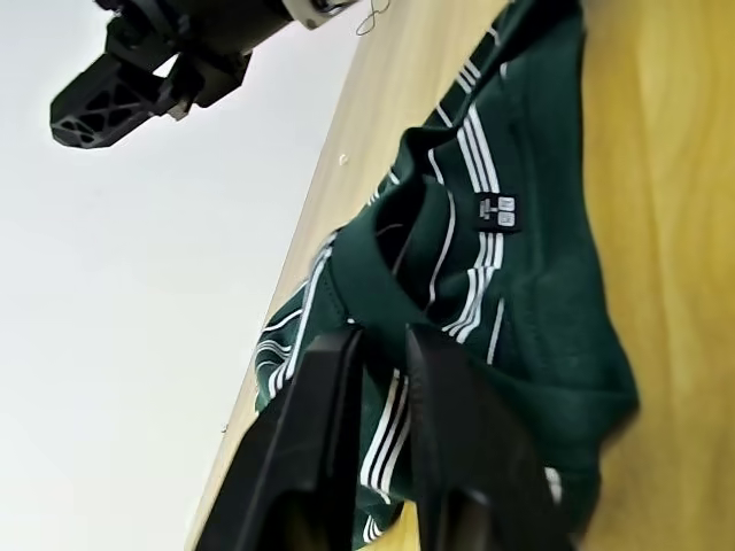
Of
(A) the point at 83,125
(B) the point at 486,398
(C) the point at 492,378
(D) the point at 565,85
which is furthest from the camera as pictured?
(A) the point at 83,125

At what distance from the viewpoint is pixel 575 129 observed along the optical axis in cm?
12.0

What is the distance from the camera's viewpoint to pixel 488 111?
0.138m

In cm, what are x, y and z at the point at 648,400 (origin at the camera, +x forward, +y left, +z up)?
(7.9, -6.2, -2.3)

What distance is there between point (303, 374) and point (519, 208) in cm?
9.8

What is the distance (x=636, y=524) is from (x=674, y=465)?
0.015m

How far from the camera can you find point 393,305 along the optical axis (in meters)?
0.101

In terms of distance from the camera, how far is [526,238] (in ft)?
0.383

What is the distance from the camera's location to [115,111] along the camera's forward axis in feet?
0.594

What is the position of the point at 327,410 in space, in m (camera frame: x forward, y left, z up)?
(0.062, 0.008, -0.020)

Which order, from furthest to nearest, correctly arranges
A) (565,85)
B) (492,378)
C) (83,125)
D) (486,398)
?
(83,125), (565,85), (492,378), (486,398)

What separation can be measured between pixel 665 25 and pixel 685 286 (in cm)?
8.8

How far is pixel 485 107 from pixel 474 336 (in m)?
0.097

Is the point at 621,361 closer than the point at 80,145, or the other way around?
the point at 621,361

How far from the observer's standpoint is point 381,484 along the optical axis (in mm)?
99

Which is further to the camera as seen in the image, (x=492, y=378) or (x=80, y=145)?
(x=80, y=145)

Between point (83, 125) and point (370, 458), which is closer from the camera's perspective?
point (370, 458)

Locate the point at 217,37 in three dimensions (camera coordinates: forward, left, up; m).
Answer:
(0.182, 0.082, 0.137)

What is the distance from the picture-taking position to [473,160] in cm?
14.0

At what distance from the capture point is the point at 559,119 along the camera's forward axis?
0.124 metres

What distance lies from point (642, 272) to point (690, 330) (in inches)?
0.74

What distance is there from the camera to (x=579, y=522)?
80 millimetres

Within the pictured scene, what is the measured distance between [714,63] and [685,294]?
0.065m
